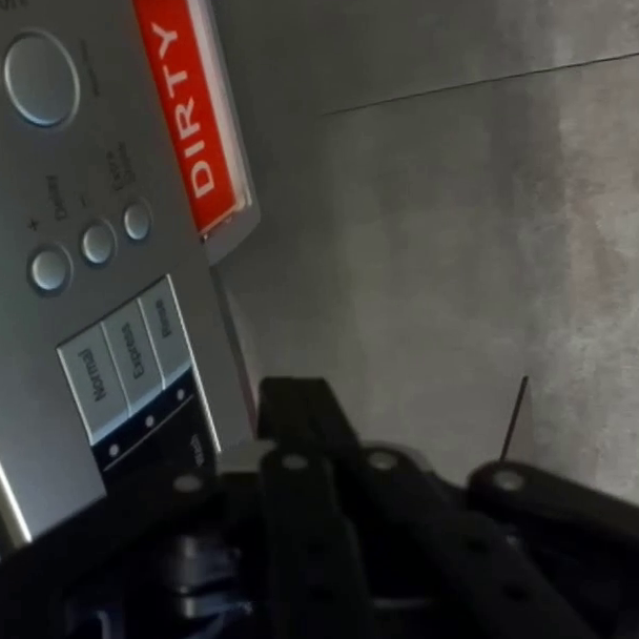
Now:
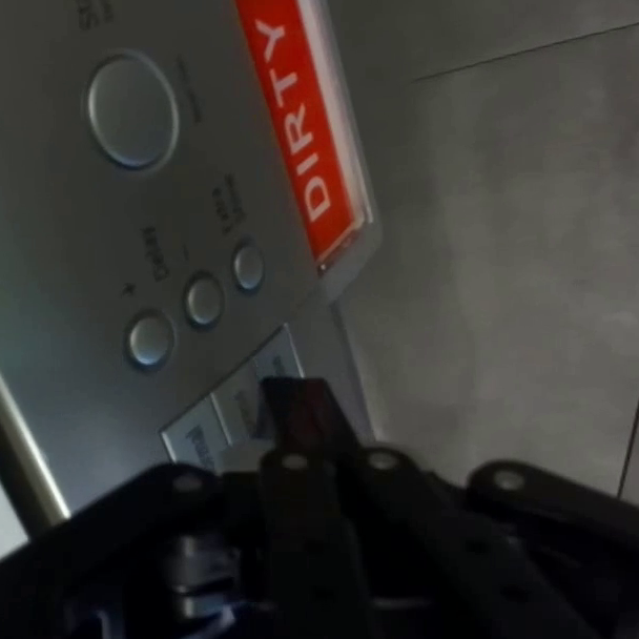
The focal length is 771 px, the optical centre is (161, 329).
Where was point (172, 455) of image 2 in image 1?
[66, 371]
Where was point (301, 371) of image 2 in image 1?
[181, 319]
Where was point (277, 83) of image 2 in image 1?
[169, 77]
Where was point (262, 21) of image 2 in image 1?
[157, 24]
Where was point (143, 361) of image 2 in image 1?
[43, 286]
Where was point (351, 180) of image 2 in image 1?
[233, 168]
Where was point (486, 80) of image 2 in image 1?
[385, 119]
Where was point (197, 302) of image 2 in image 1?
[91, 243]
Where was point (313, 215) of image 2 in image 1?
[198, 193]
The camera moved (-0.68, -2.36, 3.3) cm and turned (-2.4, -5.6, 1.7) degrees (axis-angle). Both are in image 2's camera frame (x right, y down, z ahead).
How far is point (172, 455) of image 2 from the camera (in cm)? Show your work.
Match in image 1: (66, 371)
Lens distortion: small
Corrected for the turn = (66, 371) rotated by (2.4, 5.6, -1.7) degrees = (143, 340)
Disparity in y = 340 - 455 = -115 px
Pixels from centre = 340 - 329 = 11 px
Depth = (focal length * move down - pixels from centre * move ahead) / disparity = (771 * (-2.36) - 11 * 3.3) / (-115) = (-1819.56 - 36.3) / (-115) = -1855.86 / (-115) = 16.1 cm
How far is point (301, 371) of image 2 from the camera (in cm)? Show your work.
Match in image 1: (181, 319)
Lens distortion: small
Corrected for the turn = (181, 319) rotated by (2.4, 5.6, -1.7) degrees = (256, 285)
Disparity in y = 285 - 371 = -86 px
Pixels from centre = 285 - 329 = -44 px
Depth = (focal length * move down - pixels from centre * move ahead) / disparity = (771 * (-2.36) - (-44) * 3.3) / (-86) = (-1819.56 - (-145.2)) / (-86) = -1674.36 / (-86) = 19.5 cm
